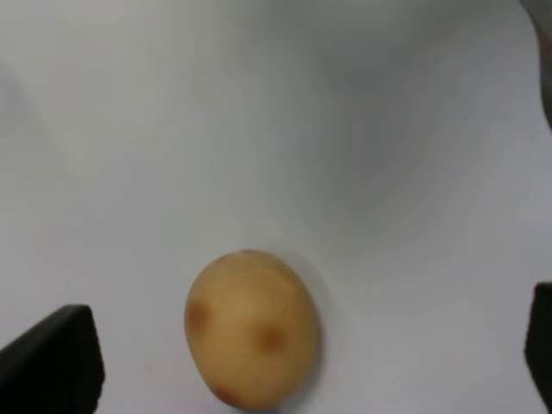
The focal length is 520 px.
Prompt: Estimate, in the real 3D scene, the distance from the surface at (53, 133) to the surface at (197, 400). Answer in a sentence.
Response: distance from the surface at (53, 133) to the surface at (197, 400) is roughly 182 mm

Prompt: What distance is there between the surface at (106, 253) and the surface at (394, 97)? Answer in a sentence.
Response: In the real scene, the surface at (106, 253) and the surface at (394, 97) are separated by 187 mm, point to point.

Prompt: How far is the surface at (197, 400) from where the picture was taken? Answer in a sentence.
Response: In camera coordinates, the surface at (197, 400) has a depth of 294 mm.

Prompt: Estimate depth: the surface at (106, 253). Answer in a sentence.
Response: The photo places the surface at (106, 253) at a depth of 313 mm.

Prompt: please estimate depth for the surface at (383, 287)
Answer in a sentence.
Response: The camera is separated from the surface at (383, 287) by 262 mm.

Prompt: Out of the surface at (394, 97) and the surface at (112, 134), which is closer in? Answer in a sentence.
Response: Comparing how far the surface at (394, 97) and the surface at (112, 134) are from the camera, the nearer is the surface at (394, 97).

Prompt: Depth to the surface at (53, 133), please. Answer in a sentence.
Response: The estimated depth of the surface at (53, 133) from the camera is 325 mm.

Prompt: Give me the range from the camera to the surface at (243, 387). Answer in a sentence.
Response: Along the camera's viewing axis, the surface at (243, 387) is 234 mm out.

